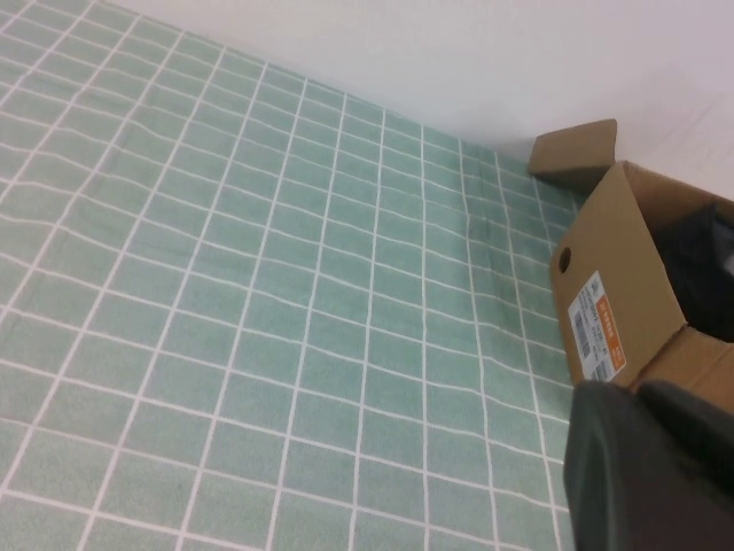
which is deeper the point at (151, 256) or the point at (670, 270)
the point at (670, 270)
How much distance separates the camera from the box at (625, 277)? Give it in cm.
approximately 53.6 centimetres
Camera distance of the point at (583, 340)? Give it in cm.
approximately 57.0 centimetres
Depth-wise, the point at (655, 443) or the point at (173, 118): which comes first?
the point at (655, 443)
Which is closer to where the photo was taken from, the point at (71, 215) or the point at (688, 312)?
the point at (71, 215)
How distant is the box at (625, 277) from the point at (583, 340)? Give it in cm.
approximately 6.5 centimetres
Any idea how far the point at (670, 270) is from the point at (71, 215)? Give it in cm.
approximately 49.9 centimetres
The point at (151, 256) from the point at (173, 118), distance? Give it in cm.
approximately 19.4 centimetres
